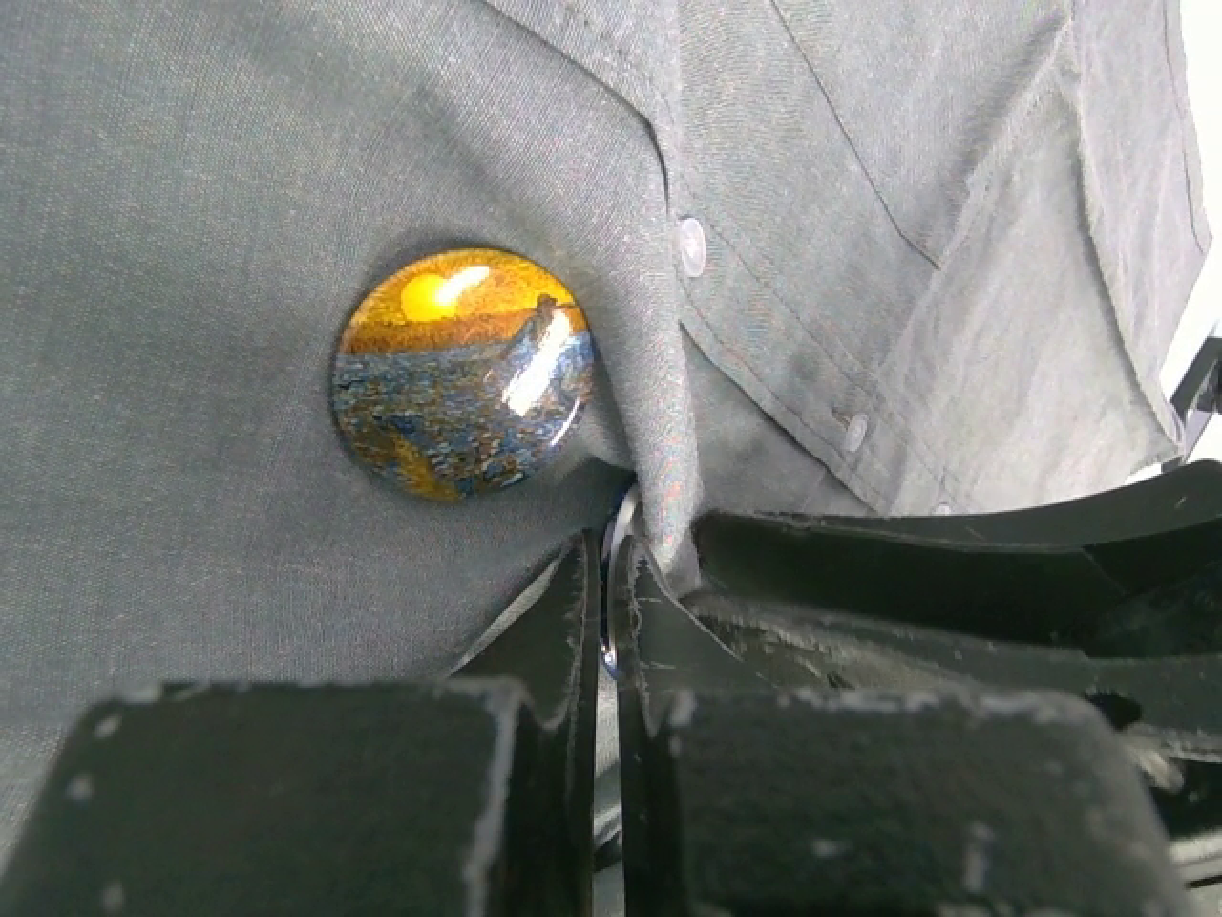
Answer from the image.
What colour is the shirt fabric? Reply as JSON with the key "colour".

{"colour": "grey"}

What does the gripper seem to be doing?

Gripping a small item on a shirt

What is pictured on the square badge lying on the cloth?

The badge is round, not square.

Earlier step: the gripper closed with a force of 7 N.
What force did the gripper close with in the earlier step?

The gripper closed with a force of 7 N.

How wide does the hand have to open to take the brooch at pixel (464, 373), in inches?

1.4

